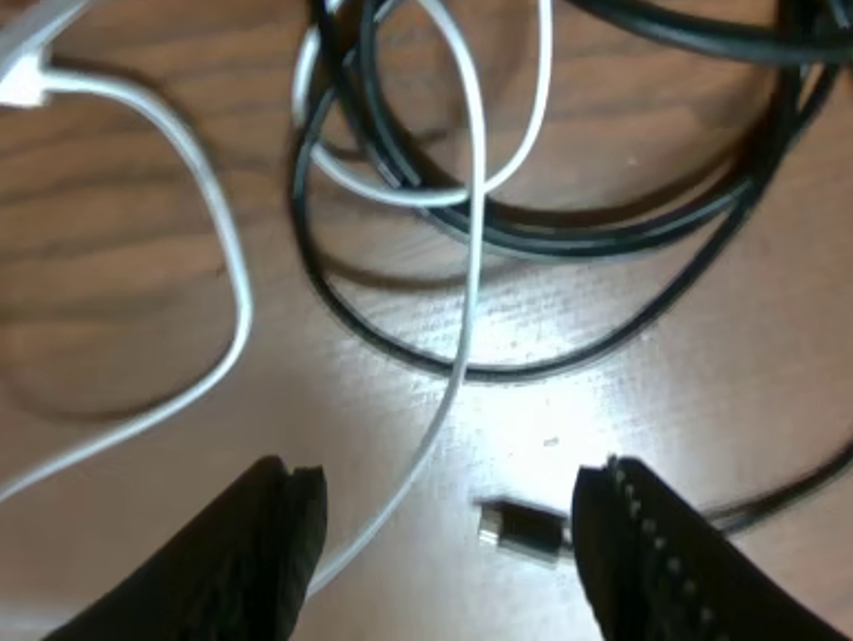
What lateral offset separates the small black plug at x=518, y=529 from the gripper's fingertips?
Should be 2.2 centimetres right.
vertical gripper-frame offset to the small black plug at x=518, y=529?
11.2 centimetres down.
